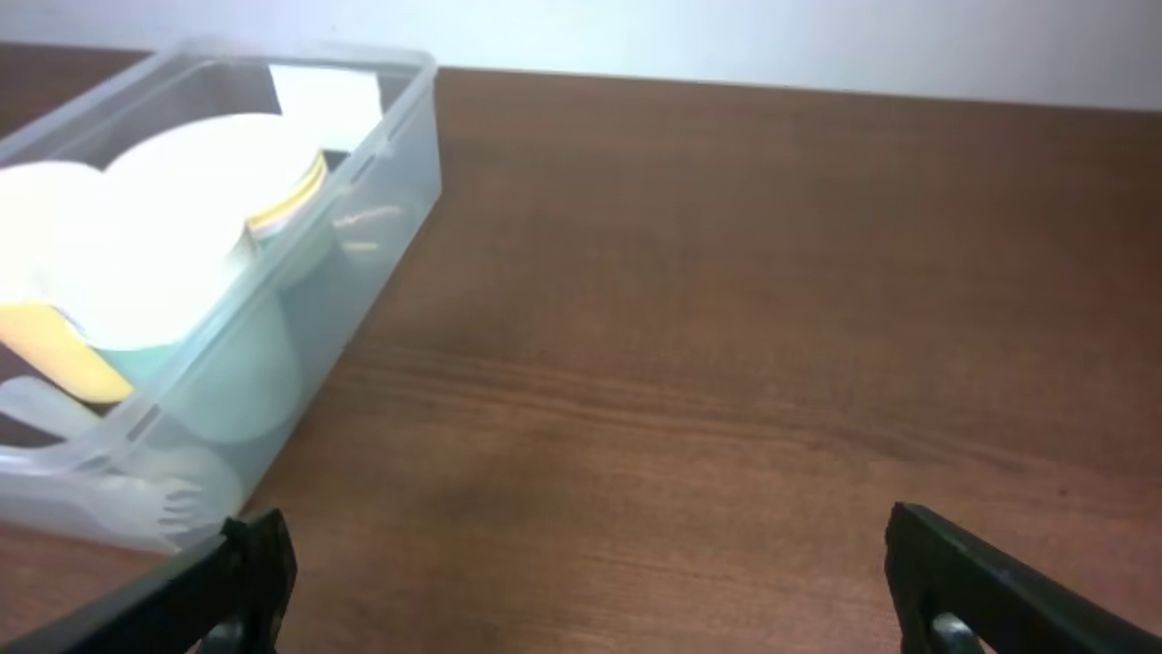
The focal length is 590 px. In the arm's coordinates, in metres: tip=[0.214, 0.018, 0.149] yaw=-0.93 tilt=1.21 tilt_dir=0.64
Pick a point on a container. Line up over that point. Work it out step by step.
Container: at (138, 484)
Spot straight below the gripper: below the picture
Gap right in the picture ~ -0.163 m
Gap up in the picture ~ 0.068 m
Picture right, in the arm's axes = (cos(yaw), sin(yaw)) = (cos(-0.93), sin(-0.93)) = (0.598, -0.802)
Picture up, in the arm's axes = (-sin(yaw), cos(yaw)) = (0.802, 0.598)
Move = gap right * picture right + gap up * picture up = -0.163 * (0.598, -0.802) + 0.068 * (0.802, 0.598) = (-0.043, 0.171) m
Goal = tip + move = (0.214, 0.018) + (-0.043, 0.171) = (0.171, 0.189) m
Length of the move = sqrt((-0.043)**2 + 0.171**2) = 0.176 m
Lined up to begin with (within 0.02 m)? 0.176 >= 0.02, so no
